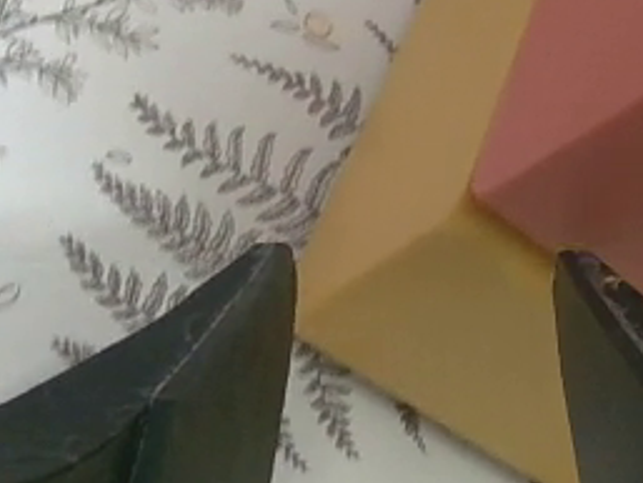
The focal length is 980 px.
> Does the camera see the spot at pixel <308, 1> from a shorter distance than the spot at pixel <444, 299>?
No.
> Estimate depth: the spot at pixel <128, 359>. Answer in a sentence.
I'd say 10.1 cm.
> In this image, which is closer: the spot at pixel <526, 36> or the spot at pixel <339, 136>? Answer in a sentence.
The spot at pixel <526, 36> is closest.
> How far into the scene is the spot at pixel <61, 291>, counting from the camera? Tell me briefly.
Close to 20.3 cm.
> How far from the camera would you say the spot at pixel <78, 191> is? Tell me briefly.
21.1 cm or so.
